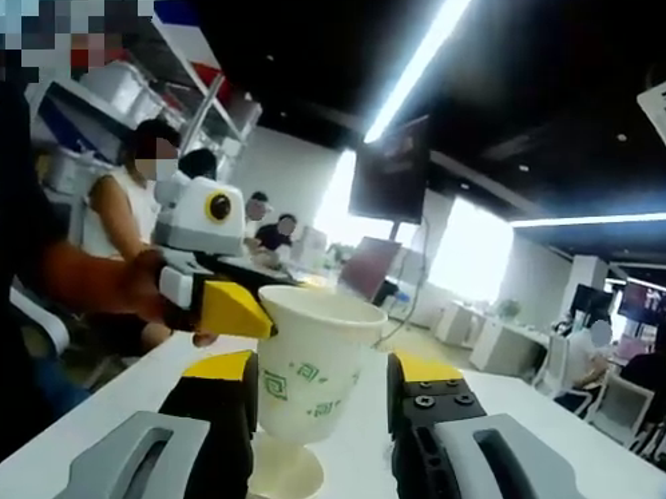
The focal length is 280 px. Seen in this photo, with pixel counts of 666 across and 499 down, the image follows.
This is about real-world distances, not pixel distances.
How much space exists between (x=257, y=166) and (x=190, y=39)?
2.995m

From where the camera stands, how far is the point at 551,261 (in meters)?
5.324

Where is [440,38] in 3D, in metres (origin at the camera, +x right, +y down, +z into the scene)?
(0.759, -1.406, 1.424)

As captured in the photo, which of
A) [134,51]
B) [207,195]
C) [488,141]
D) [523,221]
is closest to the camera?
[207,195]

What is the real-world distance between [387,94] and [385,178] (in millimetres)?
2406

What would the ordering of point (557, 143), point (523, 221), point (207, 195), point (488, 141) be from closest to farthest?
point (207, 195) → point (557, 143) → point (488, 141) → point (523, 221)

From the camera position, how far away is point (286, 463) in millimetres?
167

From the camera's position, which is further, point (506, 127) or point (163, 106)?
point (506, 127)

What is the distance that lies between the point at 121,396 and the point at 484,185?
16.985 ft

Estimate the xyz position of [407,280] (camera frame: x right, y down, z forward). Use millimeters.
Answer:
(1335, 563, 4978)

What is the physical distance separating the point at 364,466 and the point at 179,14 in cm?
297.7

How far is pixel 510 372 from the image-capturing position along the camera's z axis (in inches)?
126.05

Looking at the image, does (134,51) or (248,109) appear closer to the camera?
(134,51)

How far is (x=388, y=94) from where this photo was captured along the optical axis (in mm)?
2860

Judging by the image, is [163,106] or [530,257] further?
[530,257]

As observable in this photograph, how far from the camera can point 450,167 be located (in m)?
4.287

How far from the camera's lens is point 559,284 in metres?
5.307

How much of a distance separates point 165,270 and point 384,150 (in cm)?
104.1

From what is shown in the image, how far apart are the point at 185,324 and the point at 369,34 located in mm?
2631

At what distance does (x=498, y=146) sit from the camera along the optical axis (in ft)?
10.033

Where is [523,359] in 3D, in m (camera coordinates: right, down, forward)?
(2.737, 1.631, 3.182)

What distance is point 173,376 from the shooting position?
0.351 m

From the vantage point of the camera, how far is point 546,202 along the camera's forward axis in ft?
12.704
